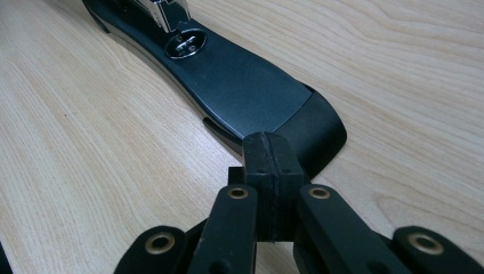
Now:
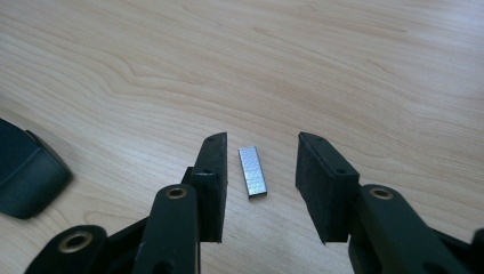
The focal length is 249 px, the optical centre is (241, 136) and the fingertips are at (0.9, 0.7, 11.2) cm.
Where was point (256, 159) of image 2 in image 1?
out of view
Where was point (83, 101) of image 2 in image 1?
[325, 42]
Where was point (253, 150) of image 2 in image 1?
out of view
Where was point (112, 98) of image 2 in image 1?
[366, 43]
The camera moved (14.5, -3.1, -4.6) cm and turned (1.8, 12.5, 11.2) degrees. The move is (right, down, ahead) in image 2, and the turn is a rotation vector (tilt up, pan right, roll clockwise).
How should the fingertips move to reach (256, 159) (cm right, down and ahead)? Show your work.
Match in image 1: out of view, so can't triangulate
Depth by eye ≈ 16.9 cm
Right of the camera = (x - centre x) · depth / focal length = (256 - 241) · 16.9 / 249 = 1.0 cm
Down from the camera = (y - centre y) · depth / focal length = (159 - 136) · 16.9 / 249 = 1.6 cm
From the fingertips = (right, down, depth) - fingertips = (1.0, 1.6, 16.9) - (0.9, 0.7, 11.2) = (0.1, 0.9, 5.7) cm
Between the fingers? no
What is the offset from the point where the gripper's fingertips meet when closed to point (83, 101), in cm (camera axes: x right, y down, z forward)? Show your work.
Match in image 1: (325, 42)
Lens distortion: small
Corrected for the turn = (325, 42) rotated by (-1.8, -12.5, -11.2) degrees = (250, 46)
Parallax in x = 250 - 83 = 167 px
Pixels from centre = 250 - 241 = 9 px
Depth = (focal length · move right - pixels from centre · move ahead) / parallax = (249 · 14.5 - 9 · (-4.6)) / 167 = (3610.5 - (-41.4)) / 167 = 3651.9 / 167 = 21.9 cm
Right of the camera ≈ -14.0 cm
Down from the camera ≈ -3.2 cm
From the fingertips = (right, down, depth) - fingertips = (-14.0, -3.2, 21.9) - (0.9, 0.7, 11.2) = (-14.9, -3.9, 10.7) cm
Between the fingers? no
